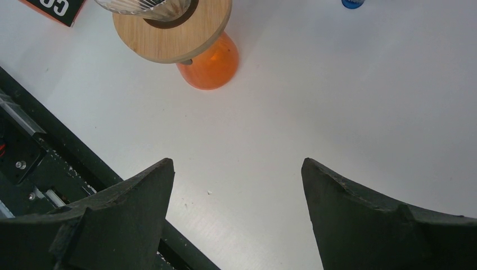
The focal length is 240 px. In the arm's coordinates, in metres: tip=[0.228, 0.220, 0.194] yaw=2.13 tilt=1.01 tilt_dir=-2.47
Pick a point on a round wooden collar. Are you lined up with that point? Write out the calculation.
Round wooden collar: pixel (171, 45)
Going straight down, the gripper lands at: (262, 162)
Gap right in the image: about -0.072 m
Gap up in the image: about 0.106 m
Image right, in the arm's axes = (cos(yaw), sin(yaw)) = (cos(2.13), sin(2.13)) = (-0.531, 0.848)
Image up, in the arm's axes = (-sin(yaw), cos(yaw)) = (-0.848, -0.531)
Move = gap right * image right + gap up * image up = -0.072 * (-0.531, 0.848) + 0.106 * (-0.848, -0.531) = (-0.052, -0.117) m
Target = tip + move = (0.228, 0.220) + (-0.052, -0.117) = (0.176, 0.103) m
Length of the move = sqrt((-0.052)^2 + (-0.117)^2) = 0.128 m
Lined up (within 0.02 m)? 0.128 >= 0.02, so no
